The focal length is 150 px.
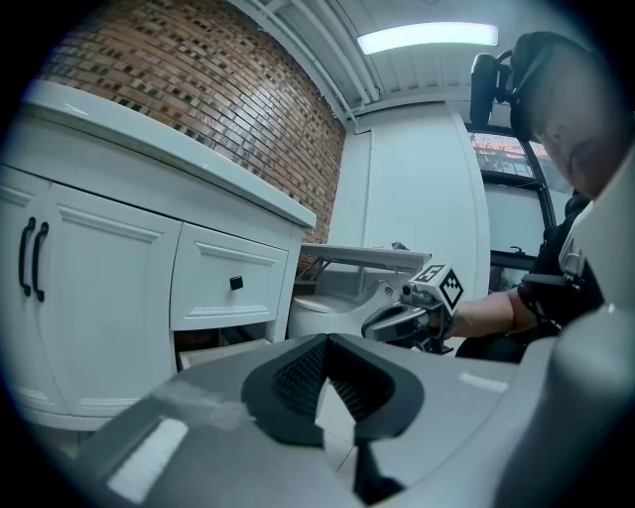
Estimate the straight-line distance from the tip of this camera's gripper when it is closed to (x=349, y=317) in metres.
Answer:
0.663

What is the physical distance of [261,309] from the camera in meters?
0.397

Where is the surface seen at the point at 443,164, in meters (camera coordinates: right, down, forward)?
(1.083, -0.796, 0.971)

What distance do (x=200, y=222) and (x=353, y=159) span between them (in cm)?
165.0

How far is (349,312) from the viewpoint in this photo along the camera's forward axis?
2.326ft

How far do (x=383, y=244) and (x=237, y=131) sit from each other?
1.265 metres

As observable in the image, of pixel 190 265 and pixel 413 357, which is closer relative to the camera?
pixel 413 357

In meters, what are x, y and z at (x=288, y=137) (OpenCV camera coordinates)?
(-0.226, -0.856, 0.916)

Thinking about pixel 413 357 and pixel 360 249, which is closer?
pixel 413 357

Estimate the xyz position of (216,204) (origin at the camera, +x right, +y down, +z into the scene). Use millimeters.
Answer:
(-221, -108, 277)

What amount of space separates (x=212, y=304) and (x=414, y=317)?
15.64 inches

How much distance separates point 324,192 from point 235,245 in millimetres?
1177

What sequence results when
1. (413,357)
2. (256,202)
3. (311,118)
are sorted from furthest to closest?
(311,118), (256,202), (413,357)

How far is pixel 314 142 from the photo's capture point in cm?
113.8

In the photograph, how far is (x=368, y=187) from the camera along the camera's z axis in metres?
1.298

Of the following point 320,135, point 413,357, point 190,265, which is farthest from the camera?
point 320,135

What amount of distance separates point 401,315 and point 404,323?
1.9 cm

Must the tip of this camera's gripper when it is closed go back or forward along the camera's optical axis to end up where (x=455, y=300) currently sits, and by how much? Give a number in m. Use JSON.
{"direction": "forward", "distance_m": 0.081}

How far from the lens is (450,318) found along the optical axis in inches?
7.35

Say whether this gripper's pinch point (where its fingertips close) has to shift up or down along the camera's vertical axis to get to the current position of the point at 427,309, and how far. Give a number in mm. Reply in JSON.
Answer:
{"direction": "down", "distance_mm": 30}

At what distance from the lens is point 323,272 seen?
129.1cm

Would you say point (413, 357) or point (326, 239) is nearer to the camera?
point (413, 357)

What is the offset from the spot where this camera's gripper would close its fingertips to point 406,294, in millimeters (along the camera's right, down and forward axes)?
(157, 22, 147)

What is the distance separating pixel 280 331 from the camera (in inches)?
17.90

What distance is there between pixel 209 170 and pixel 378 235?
1194 millimetres

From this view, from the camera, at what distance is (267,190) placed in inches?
13.34

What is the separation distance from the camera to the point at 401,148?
1.188 metres
